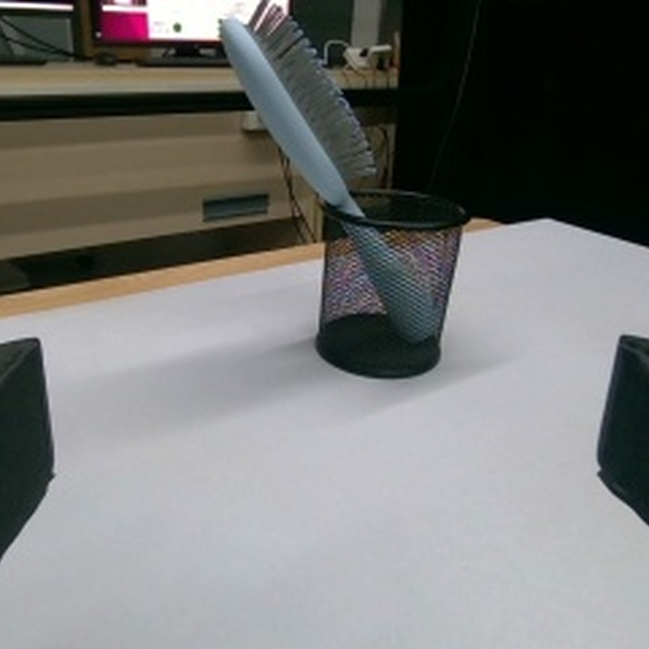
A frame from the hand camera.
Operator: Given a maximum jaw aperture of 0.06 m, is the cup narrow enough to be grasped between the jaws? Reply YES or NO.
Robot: NO
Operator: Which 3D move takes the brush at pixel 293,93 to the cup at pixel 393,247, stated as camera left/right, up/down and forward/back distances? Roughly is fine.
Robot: Right by 0.06 m, then down by 0.08 m, then forward by 0.02 m
